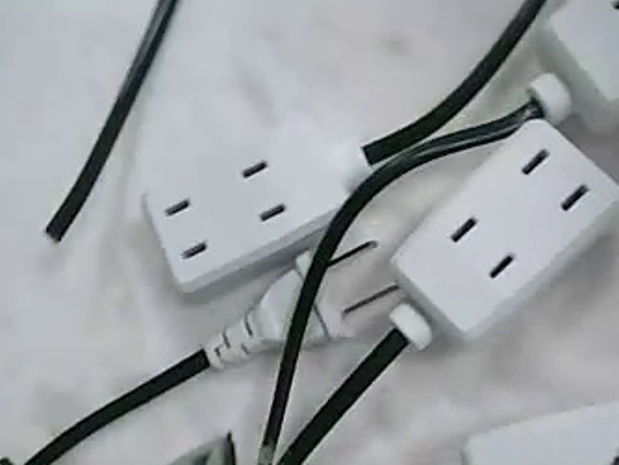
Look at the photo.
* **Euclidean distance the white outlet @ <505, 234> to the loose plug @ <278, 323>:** 2.4 in
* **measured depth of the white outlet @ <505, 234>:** 7.4 in
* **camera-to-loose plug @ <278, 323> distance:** 8.4 in
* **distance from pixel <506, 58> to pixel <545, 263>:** 2.3 in
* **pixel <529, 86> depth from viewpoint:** 7.9 in
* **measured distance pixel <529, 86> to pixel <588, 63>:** 0.6 in
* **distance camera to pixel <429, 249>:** 7.5 in
